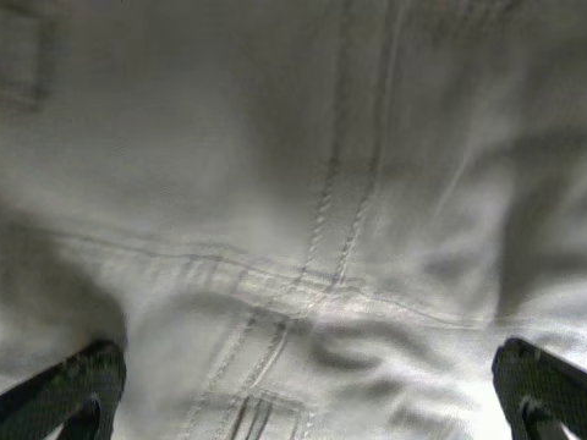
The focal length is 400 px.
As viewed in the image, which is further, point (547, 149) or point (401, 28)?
point (547, 149)

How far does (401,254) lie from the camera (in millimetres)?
113

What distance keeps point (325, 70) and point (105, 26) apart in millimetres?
41

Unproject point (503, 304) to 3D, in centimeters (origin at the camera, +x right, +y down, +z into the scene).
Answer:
(7.2, 2.9, 13.3)

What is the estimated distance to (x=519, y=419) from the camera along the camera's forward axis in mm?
83

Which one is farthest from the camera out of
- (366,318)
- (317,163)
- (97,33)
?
(366,318)

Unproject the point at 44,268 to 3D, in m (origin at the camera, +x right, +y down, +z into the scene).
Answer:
(-0.057, 0.011, 0.093)

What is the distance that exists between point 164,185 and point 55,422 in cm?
4.9

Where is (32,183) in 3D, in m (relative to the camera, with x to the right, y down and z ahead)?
(-0.053, -0.007, 0.082)

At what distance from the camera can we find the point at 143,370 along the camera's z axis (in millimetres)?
116

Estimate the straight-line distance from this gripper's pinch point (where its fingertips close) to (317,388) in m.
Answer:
0.050

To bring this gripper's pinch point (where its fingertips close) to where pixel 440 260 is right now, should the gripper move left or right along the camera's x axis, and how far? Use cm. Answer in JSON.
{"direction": "right", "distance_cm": 4.1}

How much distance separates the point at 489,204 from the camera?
110 millimetres

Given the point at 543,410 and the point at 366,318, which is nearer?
the point at 543,410

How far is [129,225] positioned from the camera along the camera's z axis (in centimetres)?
9.2

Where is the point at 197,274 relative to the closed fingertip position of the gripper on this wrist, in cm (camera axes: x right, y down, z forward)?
(-2.7, -2.0, 0.7)

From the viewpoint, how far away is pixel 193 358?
11.9cm

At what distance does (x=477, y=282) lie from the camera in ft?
0.412

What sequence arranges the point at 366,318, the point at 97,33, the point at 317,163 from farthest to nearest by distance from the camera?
the point at 366,318
the point at 317,163
the point at 97,33

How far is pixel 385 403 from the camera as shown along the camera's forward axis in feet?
0.495

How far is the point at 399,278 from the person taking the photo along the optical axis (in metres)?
0.118

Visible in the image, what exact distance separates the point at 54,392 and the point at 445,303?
0.108 meters

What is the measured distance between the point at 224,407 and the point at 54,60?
0.111 metres

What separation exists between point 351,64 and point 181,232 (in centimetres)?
5.4

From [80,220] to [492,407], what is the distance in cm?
16.6

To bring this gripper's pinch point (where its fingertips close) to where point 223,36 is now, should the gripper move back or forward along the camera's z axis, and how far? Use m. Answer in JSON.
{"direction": "back", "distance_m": 0.021}
